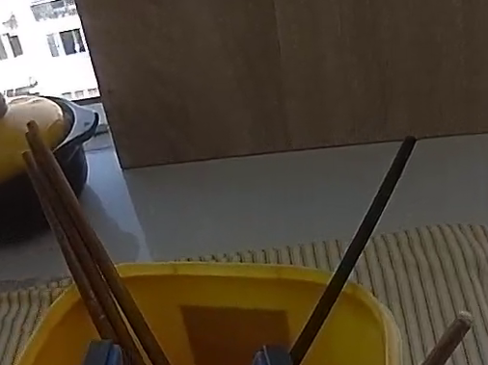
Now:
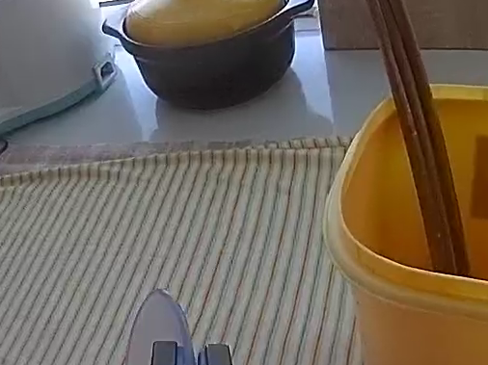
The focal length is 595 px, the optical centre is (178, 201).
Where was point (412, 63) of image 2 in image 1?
[92, 253]
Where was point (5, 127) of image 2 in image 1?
out of view
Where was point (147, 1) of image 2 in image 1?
out of view
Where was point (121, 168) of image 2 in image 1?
out of view
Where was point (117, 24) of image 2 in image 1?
out of view
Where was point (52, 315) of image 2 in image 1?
out of view
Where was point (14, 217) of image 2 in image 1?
out of view
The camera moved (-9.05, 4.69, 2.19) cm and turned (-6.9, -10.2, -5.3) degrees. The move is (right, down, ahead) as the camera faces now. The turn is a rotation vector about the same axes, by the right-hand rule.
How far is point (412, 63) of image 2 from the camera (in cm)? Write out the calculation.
Match in image 1: (92, 253)
Lens distortion: too large to triangulate
Depth ≈ 23.0 cm
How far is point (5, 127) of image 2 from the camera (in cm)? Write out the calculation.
Match in image 1: out of view, so can't triangulate
Depth ≈ 58.2 cm
